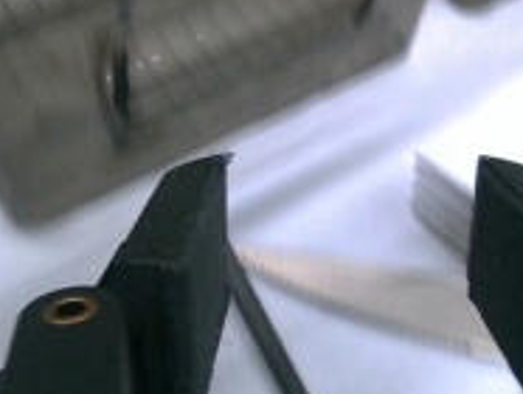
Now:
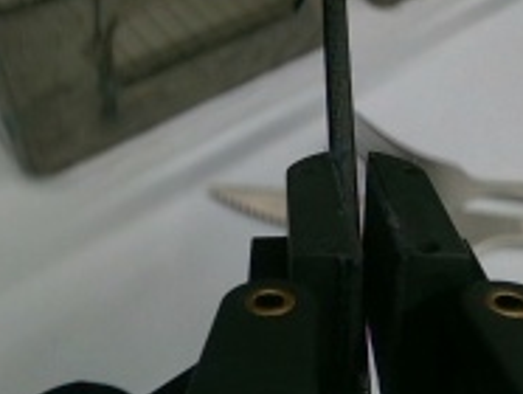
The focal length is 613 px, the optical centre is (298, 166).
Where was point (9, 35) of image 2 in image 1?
out of view
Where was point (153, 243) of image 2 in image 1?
hidden
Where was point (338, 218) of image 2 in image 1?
on the gripper
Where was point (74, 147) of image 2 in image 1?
[70, 195]
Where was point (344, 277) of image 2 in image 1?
on the gripper
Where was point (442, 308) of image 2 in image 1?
on the gripper
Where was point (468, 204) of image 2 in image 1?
out of view
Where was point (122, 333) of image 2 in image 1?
out of view
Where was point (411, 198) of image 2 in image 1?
on the gripper
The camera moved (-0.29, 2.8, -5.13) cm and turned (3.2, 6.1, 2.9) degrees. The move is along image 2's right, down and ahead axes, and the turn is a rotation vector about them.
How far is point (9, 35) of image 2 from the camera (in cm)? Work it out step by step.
In image 1: out of view, so can't triangulate
Estimated depth ≈ 16.7 cm
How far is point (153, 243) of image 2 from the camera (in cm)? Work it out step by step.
In image 1: hidden, so can't triangulate
Estimated depth ≈ 21.5 cm
